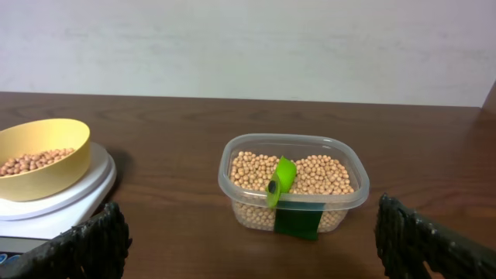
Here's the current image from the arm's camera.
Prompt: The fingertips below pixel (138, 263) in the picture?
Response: No

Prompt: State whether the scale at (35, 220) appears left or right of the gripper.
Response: Left

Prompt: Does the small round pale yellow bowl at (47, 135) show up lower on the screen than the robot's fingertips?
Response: No

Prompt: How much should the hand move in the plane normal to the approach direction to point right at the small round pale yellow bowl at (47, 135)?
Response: Left: 26.1 centimetres / down: 6.1 centimetres

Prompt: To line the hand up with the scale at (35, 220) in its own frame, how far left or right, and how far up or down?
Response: Left: 22.8 centimetres / down: 12.1 centimetres

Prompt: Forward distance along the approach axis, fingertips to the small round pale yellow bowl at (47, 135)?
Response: 22.4 centimetres

